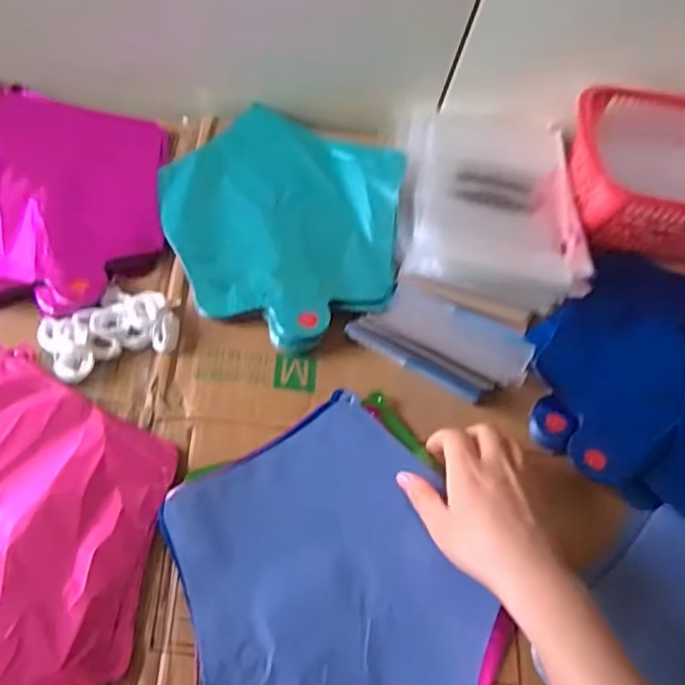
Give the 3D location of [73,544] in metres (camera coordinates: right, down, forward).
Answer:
(-0.182, 0.137, 0.376)

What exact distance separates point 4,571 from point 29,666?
6.3 centimetres

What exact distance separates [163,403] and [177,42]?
0.39 meters

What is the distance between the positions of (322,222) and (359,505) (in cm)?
25.4

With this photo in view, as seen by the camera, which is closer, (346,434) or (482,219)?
(346,434)

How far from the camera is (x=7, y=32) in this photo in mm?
526

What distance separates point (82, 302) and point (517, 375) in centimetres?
35.4

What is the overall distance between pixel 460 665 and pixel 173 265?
38.5cm

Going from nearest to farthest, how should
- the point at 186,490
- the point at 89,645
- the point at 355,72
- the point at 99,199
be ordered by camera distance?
the point at 89,645, the point at 186,490, the point at 99,199, the point at 355,72

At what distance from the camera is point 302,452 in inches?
17.65

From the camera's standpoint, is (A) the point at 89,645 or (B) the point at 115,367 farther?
(B) the point at 115,367

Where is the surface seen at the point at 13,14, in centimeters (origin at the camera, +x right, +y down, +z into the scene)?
(-28.4, -27.8, 51.6)

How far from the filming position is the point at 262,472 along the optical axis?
436 mm

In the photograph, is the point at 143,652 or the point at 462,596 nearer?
the point at 143,652

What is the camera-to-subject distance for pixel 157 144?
1.957ft

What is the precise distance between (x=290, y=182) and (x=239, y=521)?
0.31 metres

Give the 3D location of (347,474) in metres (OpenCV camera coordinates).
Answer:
(0.002, 0.100, 0.446)

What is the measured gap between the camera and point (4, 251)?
1.597 ft

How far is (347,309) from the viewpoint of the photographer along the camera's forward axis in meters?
0.51

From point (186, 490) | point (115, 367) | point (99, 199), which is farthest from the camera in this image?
point (99, 199)

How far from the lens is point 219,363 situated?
1.574 feet

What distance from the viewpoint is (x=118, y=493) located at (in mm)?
399

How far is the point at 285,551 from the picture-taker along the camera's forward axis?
0.41 metres
